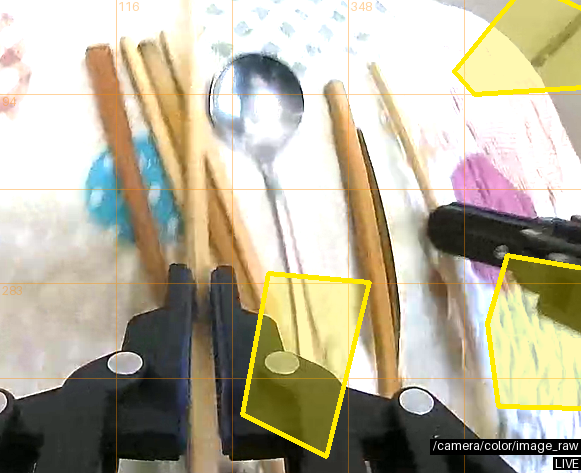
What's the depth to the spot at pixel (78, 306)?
125 mm.
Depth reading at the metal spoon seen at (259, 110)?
157 mm.
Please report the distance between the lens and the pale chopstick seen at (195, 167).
150 mm.
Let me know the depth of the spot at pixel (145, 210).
140 mm.
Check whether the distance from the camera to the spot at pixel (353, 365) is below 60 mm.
No.
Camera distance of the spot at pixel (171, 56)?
162 mm.
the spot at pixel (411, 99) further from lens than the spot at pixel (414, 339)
Yes.
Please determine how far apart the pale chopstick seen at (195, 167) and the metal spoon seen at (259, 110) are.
32 mm.
